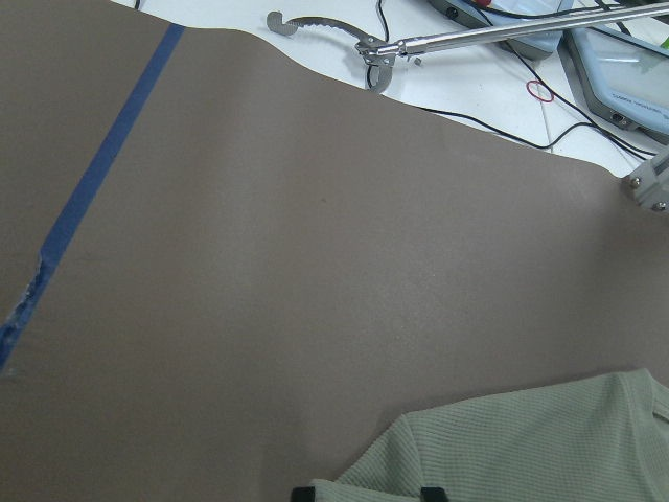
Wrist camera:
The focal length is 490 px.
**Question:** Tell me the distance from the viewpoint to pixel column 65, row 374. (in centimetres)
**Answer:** 19.6 centimeters or so.

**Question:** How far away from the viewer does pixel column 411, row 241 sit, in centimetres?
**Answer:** Roughly 29.4 centimeters from the viewpoint.

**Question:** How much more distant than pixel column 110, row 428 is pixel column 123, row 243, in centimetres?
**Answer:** That's about 4.4 centimeters.

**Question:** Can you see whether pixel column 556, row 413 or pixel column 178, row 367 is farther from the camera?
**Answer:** That would be pixel column 556, row 413.

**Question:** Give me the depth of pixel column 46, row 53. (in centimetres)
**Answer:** I'd estimate 28.4 centimeters.

